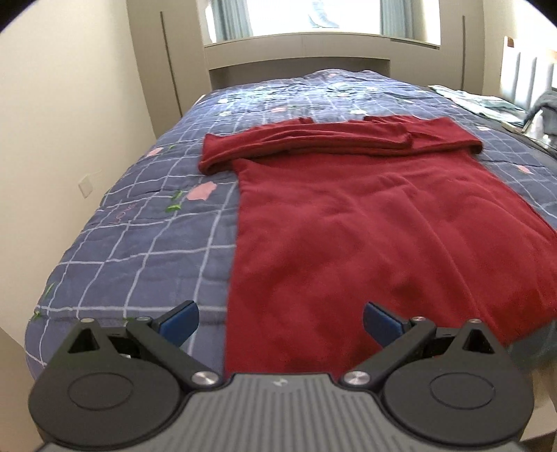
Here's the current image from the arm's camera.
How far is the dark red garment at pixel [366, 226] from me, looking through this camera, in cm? 23.6 centimeters
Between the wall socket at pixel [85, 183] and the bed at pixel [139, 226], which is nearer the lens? The bed
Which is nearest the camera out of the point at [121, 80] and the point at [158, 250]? The point at [158, 250]
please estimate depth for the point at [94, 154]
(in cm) 108.1 centimeters
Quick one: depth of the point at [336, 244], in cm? 22.0 centimeters
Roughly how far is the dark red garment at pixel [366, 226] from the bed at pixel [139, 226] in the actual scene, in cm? 26.8 centimeters
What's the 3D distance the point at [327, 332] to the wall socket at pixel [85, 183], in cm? 140.3 centimeters
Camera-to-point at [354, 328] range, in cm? 16.3 centimeters
